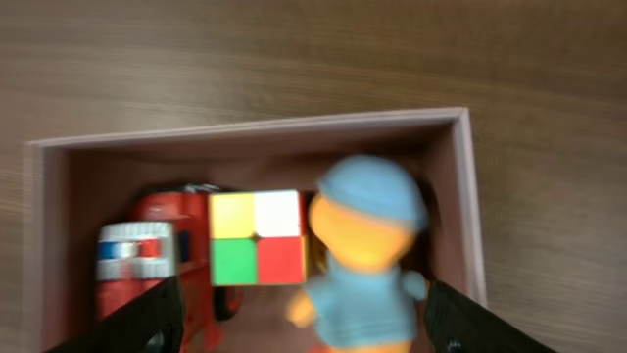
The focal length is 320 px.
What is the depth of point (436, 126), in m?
0.133
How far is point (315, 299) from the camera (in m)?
0.149
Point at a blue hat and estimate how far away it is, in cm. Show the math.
Position in the image: (366, 182)
Edges: (329, 171), (422, 200)
Size in pixels = √((422 - 329)² + (200 - 171)²) = 97 px
Physical size ≈ 4.5 cm
Distance = focal length × physical size / size in pixels = 320 × 4.5 / 97 = 14.8 cm
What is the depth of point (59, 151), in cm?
15.1
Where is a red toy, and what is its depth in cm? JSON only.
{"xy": [153, 248], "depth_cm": 15.6}
